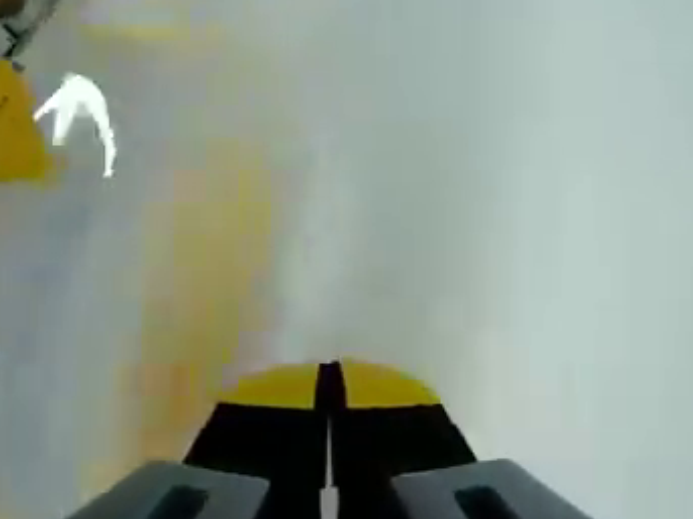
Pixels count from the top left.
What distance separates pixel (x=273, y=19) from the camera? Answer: 21.6 cm
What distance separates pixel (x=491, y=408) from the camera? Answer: 14.5 cm
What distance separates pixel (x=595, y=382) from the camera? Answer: 13.8 cm
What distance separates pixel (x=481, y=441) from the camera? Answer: 14.2 cm
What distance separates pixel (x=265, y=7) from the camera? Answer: 22.1 cm
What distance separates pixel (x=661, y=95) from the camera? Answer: 15.7 cm
